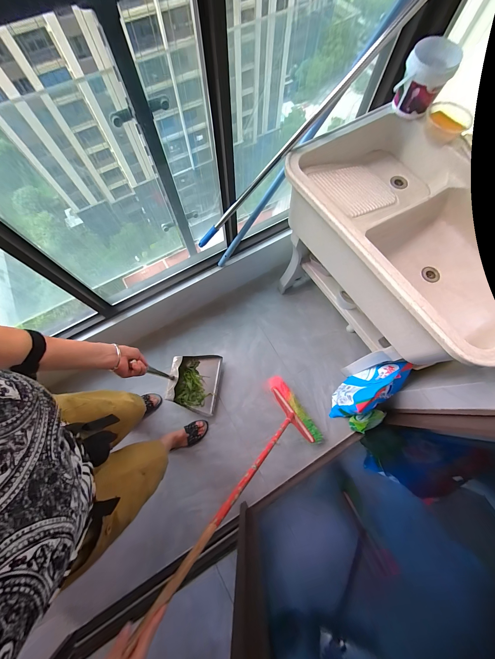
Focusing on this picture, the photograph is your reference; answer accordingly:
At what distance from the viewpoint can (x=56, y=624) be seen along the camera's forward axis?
974mm

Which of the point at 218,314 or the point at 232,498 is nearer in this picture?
the point at 232,498

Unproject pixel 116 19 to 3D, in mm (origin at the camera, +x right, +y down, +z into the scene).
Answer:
(-294, -695, 542)

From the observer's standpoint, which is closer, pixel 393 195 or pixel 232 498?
pixel 232 498

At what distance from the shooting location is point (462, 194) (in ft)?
2.868

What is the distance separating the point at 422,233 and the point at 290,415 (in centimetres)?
91.8

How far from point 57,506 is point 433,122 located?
1.302 meters

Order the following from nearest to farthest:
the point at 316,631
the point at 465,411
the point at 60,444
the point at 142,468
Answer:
the point at 60,444 → the point at 142,468 → the point at 465,411 → the point at 316,631

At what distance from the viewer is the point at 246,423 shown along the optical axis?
1244 mm

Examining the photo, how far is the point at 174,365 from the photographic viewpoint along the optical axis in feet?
3.809

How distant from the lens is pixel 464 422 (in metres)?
0.778

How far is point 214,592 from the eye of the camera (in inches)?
40.43

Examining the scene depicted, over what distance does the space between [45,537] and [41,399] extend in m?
0.128

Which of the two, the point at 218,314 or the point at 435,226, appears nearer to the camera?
the point at 435,226

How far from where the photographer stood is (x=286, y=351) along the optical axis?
1377mm

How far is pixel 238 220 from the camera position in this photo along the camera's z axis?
125.9 cm

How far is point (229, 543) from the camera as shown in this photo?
107.6 centimetres

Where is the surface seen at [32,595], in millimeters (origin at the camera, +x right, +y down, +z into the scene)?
(-170, 211, 191)

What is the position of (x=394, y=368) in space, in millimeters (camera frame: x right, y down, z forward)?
(661, 177, 1085)

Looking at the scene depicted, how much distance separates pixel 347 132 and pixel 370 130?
120 mm

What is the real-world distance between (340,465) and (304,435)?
0.709 ft

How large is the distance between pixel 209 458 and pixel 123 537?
509 mm

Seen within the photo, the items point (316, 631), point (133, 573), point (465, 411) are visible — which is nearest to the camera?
point (465, 411)
